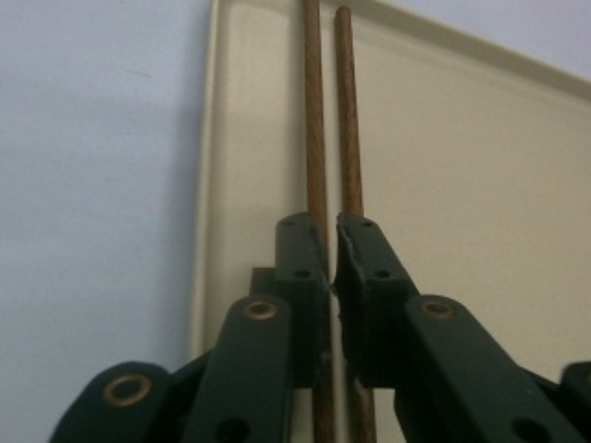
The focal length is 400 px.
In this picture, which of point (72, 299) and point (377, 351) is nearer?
point (377, 351)

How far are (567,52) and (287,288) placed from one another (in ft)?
1.153

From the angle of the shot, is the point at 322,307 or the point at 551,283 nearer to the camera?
the point at 322,307

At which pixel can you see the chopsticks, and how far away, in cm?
(314, 111), 15.2 cm

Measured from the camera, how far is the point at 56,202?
4.12 inches

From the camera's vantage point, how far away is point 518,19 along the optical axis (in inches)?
12.06

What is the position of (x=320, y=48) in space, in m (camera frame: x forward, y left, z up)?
(0.171, -0.011, 0.074)

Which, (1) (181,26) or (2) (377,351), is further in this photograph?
(1) (181,26)

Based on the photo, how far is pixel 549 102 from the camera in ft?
0.819

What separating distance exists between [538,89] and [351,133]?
16.6 centimetres

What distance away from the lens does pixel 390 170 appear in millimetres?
161

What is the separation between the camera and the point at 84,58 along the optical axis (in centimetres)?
13.0

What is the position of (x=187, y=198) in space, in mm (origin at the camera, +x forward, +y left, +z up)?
(121, 33, 7)

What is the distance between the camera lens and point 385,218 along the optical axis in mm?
148

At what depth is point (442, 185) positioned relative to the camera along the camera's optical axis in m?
0.171

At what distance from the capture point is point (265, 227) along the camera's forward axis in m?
0.124

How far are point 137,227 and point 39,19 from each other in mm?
84

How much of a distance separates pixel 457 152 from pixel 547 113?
10.0 centimetres
